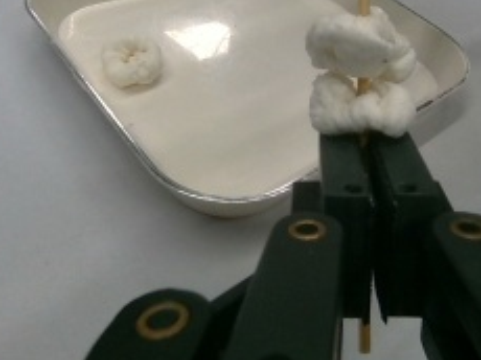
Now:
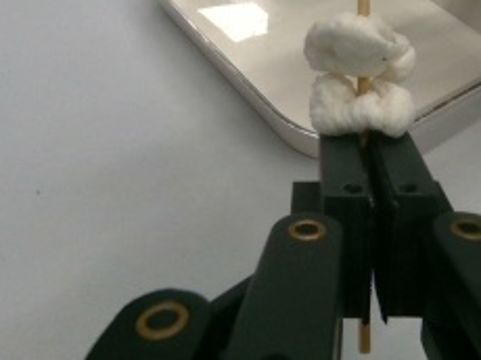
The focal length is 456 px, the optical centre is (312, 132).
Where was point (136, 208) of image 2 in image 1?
out of view
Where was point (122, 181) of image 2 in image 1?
out of view
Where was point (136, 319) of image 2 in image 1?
on the gripper
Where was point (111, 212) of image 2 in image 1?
out of view
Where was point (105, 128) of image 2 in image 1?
out of view
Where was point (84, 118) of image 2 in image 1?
out of view
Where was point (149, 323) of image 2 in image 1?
on the gripper
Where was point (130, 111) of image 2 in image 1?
out of view
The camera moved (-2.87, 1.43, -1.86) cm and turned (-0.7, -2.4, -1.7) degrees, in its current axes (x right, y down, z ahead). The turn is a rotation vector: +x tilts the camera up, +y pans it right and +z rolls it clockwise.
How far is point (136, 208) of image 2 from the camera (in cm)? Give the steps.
Same point in image 1: out of view, so can't triangulate
Estimated depth ~ 14.1 cm
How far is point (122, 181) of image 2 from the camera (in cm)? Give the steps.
Same point in image 1: out of view, so can't triangulate
Estimated depth ~ 14.7 cm
